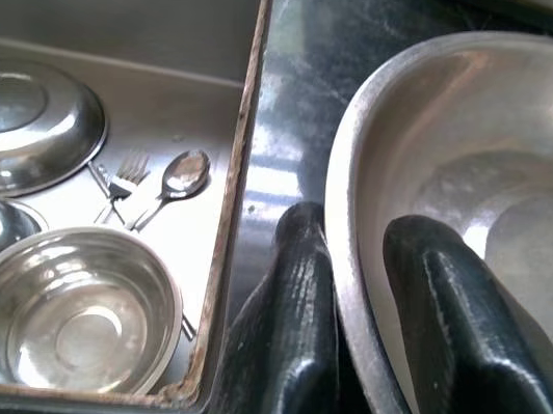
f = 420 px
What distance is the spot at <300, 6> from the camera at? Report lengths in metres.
It's about 0.21 metres away.
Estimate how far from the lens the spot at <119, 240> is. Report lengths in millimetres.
About 329 millimetres.
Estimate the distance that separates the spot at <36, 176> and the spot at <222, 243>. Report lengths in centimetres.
Around 35 centimetres.
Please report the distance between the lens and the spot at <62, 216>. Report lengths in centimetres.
About 39 centimetres from the camera.
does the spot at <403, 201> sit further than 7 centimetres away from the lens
Yes
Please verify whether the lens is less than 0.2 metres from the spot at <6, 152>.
No
